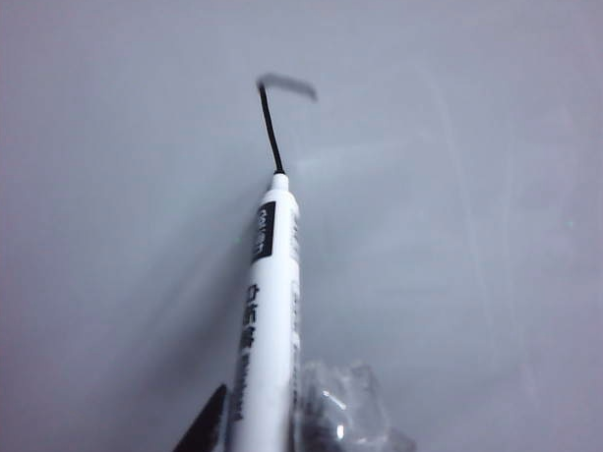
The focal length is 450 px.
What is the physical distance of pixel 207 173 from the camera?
0.183 meters

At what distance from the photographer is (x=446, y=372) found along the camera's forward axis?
19.0 cm

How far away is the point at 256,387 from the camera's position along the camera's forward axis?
10.0 cm

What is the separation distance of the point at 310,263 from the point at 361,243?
0.079ft

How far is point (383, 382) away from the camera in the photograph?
0.649 ft

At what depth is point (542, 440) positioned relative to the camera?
192mm

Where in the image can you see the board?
(462,183)

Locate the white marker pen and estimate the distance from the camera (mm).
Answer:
(270, 301), 124 mm

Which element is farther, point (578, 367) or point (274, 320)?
point (578, 367)

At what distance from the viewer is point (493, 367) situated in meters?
0.184

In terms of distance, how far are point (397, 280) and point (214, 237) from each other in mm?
80

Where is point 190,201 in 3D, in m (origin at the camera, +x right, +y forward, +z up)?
(-0.047, 0.188, 0.010)

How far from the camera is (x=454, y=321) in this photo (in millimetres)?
181

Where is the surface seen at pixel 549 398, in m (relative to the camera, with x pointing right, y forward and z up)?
(0.101, 0.183, -0.071)

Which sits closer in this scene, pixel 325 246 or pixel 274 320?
pixel 274 320

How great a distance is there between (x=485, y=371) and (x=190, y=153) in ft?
0.494

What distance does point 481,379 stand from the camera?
0.187 meters
